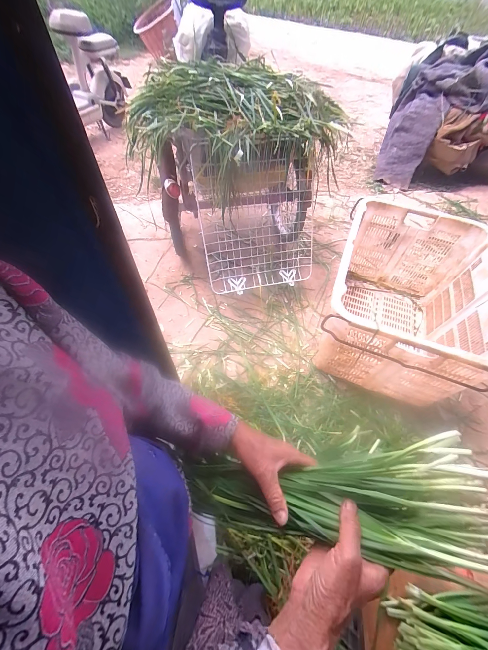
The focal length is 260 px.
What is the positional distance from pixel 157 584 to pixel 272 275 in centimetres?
99.7

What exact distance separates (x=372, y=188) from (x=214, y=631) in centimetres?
244.4

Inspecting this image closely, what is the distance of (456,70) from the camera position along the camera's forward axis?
1.80 metres

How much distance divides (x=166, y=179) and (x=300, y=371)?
85.6cm

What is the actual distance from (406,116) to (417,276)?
156.0cm

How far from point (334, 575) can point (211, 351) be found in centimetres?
80.9

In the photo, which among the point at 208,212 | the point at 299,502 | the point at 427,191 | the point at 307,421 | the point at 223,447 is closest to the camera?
the point at 299,502

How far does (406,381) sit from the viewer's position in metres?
0.82

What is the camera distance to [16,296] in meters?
0.19

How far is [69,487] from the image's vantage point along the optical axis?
198 mm

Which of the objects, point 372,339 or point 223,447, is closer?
point 223,447

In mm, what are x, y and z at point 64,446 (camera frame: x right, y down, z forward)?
(-139, 94, 199)

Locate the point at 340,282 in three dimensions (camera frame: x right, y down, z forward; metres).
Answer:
(0.280, -0.122, 0.748)

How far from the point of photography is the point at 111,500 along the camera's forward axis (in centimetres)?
21.5

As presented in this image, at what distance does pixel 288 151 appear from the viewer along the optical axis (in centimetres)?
94.2

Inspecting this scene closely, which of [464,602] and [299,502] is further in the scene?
[464,602]

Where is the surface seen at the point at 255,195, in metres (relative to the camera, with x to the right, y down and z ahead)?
(0.048, -0.526, 1.044)

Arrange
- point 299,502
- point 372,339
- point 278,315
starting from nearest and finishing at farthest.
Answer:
point 299,502
point 372,339
point 278,315

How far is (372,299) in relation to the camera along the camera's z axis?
4.070 feet

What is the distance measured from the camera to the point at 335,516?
1.042 feet

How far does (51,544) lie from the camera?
18.0 centimetres

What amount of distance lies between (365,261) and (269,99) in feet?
2.67

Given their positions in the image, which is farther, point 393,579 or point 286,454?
point 393,579
